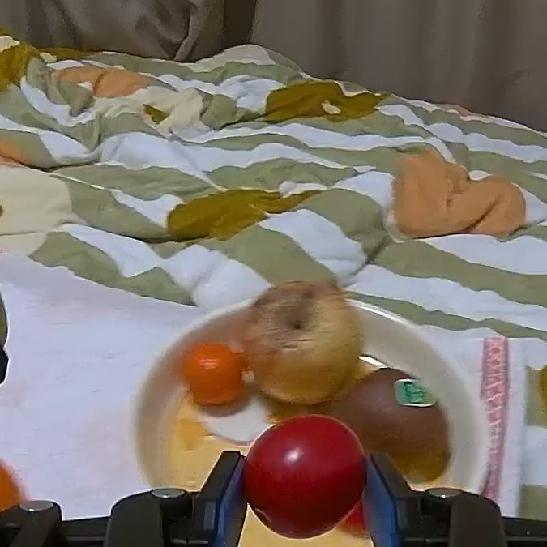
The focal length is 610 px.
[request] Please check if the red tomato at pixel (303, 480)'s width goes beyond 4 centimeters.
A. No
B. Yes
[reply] A.
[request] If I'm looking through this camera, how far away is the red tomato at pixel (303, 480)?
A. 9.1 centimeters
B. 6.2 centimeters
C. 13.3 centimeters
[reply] C.
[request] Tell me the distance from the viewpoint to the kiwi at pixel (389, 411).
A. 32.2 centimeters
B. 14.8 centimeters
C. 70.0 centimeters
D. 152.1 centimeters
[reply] A.
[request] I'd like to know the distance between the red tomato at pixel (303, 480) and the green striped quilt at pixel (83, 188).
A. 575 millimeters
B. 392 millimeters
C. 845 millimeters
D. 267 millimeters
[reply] C.
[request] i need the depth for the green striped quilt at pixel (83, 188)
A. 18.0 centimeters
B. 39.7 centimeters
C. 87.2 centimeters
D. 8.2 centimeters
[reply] C.
